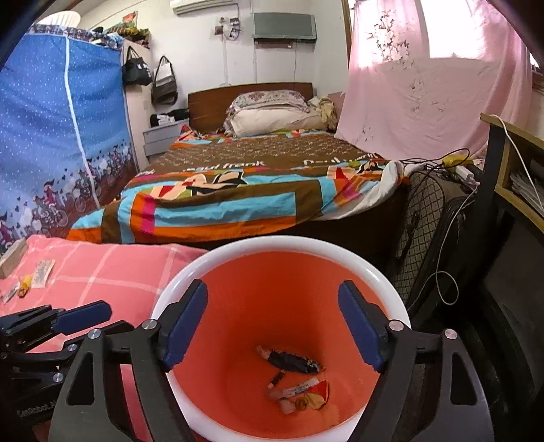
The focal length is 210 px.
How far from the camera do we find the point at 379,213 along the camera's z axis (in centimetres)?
54.9

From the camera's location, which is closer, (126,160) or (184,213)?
(184,213)

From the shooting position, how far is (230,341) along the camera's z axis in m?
0.345

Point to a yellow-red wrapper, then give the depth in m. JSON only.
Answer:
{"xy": [309, 394], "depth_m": 0.304}

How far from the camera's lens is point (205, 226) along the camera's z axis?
53.1 centimetres

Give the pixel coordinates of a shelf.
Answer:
(510, 170)

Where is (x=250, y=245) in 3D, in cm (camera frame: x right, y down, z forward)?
(-2.7, 2.6, 29.3)

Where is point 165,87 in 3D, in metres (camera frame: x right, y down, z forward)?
(-1.182, -1.581, 1.760)

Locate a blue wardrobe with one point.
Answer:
[51,136]

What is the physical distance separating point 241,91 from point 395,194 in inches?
80.82

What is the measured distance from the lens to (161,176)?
0.812m

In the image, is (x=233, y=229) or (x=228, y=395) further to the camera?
(x=233, y=229)

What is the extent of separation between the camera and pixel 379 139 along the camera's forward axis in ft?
3.455

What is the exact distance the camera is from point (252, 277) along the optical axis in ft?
0.994

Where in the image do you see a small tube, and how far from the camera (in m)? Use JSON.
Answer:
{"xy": [275, 379], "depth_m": 0.347}

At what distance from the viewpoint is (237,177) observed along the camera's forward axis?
74.9 centimetres

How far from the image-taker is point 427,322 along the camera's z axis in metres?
0.457

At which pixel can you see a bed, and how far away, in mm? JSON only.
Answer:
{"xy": [238, 190], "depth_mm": 558}

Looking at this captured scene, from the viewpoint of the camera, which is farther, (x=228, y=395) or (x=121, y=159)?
(x=121, y=159)

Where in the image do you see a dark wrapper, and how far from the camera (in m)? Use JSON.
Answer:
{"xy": [292, 362], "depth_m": 0.377}

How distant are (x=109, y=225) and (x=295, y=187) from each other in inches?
21.87

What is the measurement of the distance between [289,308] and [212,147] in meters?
1.350

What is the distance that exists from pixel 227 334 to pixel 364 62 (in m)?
1.627
